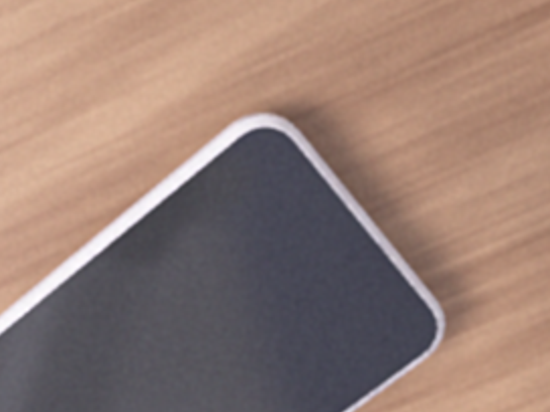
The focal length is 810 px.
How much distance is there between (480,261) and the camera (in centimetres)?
20.3

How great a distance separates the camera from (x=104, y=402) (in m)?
0.19

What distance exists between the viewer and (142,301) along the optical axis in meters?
0.19

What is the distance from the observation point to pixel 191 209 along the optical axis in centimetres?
18.2

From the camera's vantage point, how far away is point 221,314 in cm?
19.0
